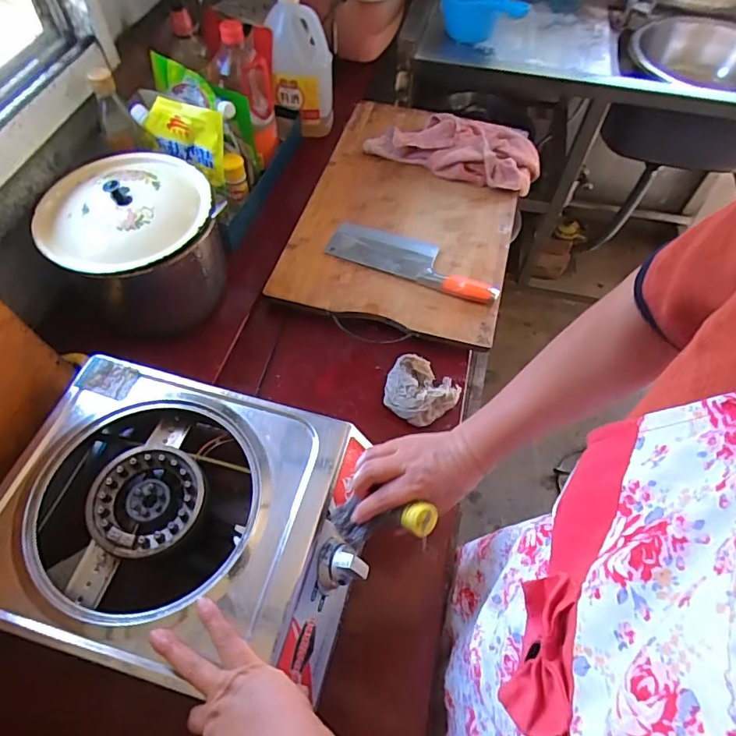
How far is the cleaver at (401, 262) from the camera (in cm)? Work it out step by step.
Edge pixels: (331, 236), (500, 291)
Real size parallel to the image plane: about 29.2 cm
Apparent size = sqrt((500 - 331)^2 + (291 - 236)^2) = 178 px
Focal length: about 490 px
Distance = focal length * real size / apparent size = 490 * 29.2 / 178 = 80.4 cm
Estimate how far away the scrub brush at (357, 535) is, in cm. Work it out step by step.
Edge pixels: (329, 518), (436, 526)
Real size parallel to the image plane: about 10.6 cm
Apparent size = sqrt((436 - 329)^2 + (526 - 518)^2) = 107 px
Distance = focal length * real size / apparent size = 490 * 10.6 / 107 = 48.5 cm
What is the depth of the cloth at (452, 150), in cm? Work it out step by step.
Edge pixels: (365, 140), (535, 180)
Real size parallel to the image plane: about 33.6 cm
Apparent size = sqrt((535 - 365)^2 + (180 - 140)^2) = 175 px
Distance = focal length * real size / apparent size = 490 * 33.6 / 175 = 94.1 cm
